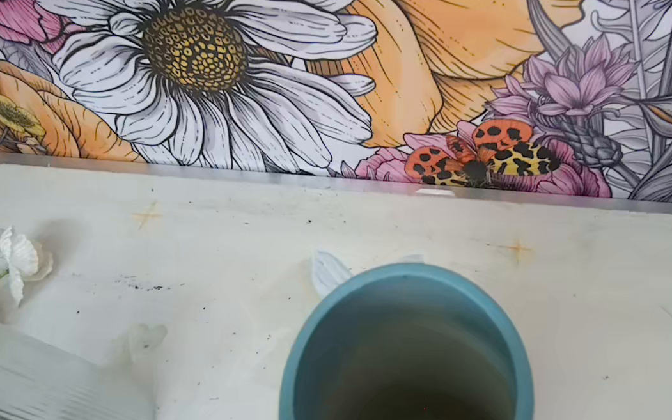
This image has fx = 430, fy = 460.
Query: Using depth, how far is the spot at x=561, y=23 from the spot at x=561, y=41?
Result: around 1.3 cm
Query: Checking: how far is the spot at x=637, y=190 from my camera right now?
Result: around 38.3 cm
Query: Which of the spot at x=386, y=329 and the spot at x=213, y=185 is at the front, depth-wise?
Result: the spot at x=386, y=329
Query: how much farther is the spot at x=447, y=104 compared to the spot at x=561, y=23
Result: around 8.4 cm
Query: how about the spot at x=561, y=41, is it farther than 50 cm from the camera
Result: no
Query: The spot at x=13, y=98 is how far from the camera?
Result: around 54.5 cm
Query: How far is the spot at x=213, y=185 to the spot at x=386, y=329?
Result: around 36.5 cm
